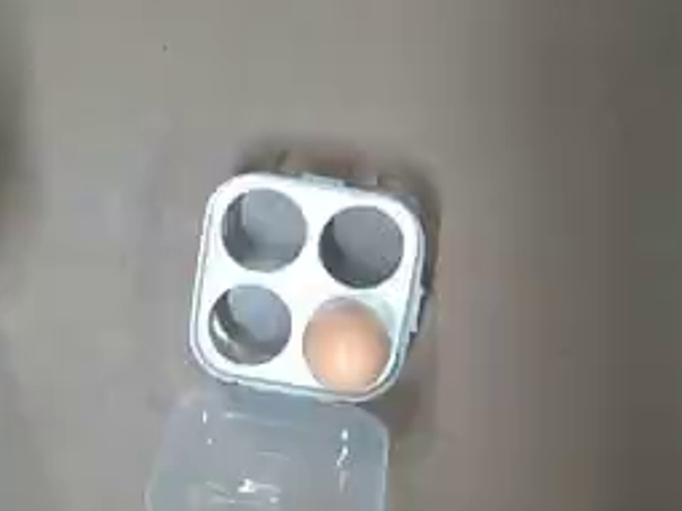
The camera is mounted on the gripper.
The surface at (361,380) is 6 centimetres above the table.
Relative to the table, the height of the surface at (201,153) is 0 centimetres.
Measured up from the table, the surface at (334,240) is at 2 centimetres.
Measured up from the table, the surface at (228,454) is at 4 centimetres.
